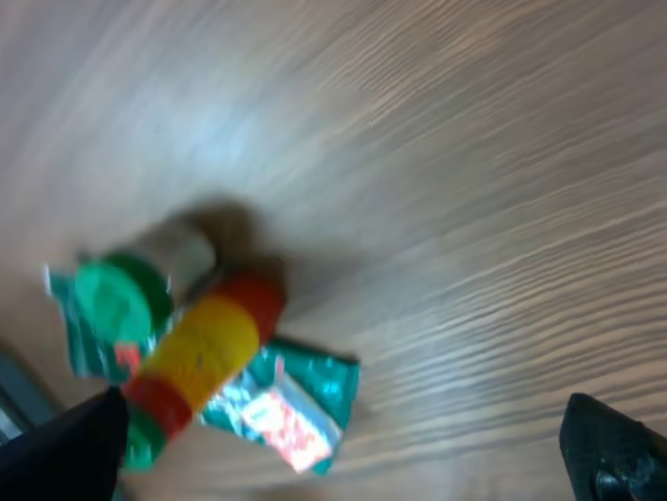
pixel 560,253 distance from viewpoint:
27.3 cm
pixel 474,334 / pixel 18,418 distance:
54.1 cm
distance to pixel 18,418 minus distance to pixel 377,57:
27.8 cm
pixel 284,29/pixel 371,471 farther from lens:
pixel 371,471
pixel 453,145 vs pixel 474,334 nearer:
pixel 453,145
